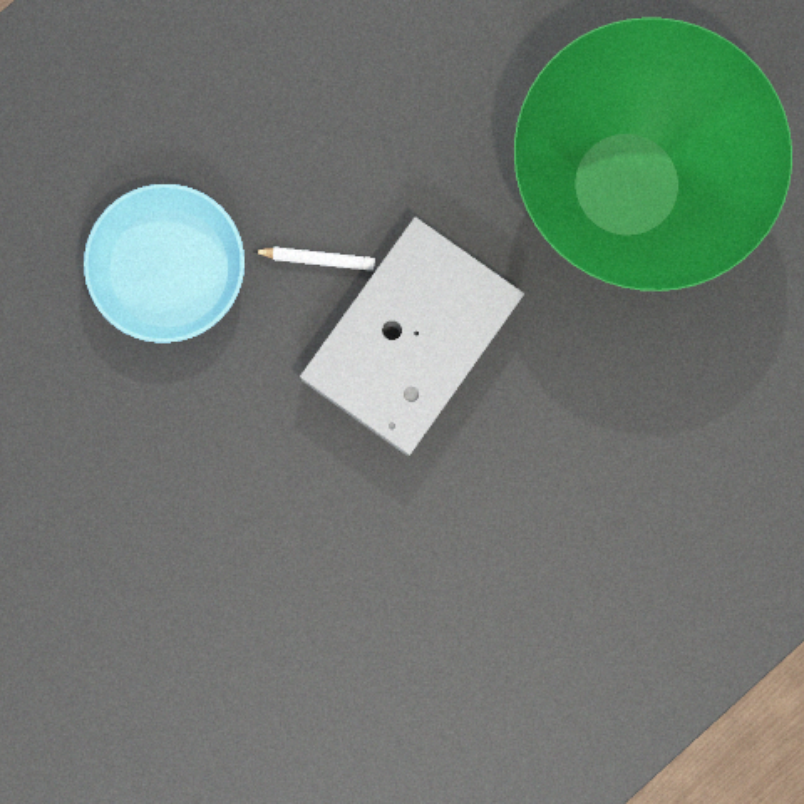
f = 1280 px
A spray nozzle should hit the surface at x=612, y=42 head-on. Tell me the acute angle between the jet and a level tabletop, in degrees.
approximately 24 degrees
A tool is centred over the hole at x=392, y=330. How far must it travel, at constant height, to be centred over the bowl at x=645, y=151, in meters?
approximately 0.248 meters
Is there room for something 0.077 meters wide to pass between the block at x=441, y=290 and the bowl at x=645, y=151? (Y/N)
N
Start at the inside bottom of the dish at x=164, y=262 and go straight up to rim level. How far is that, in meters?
approximately 0.027 meters
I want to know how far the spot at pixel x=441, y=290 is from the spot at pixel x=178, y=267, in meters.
approximately 0.232 meters
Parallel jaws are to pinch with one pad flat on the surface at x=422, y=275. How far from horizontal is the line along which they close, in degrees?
approximately 90 degrees
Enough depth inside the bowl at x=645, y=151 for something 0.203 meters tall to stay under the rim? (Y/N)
N
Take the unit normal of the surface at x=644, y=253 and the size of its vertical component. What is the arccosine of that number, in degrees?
approximately 52 degrees
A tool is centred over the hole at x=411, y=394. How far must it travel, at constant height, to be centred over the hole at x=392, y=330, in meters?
approximately 0.057 meters
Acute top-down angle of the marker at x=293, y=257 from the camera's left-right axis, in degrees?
approximately 6 degrees
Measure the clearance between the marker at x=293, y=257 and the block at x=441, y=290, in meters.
approximately 0.005 meters
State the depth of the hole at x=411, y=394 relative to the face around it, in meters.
approximately 0.006 meters
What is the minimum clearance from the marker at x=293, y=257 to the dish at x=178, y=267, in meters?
approximately 0.016 meters
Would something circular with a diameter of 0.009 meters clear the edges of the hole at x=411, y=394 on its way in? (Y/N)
Y
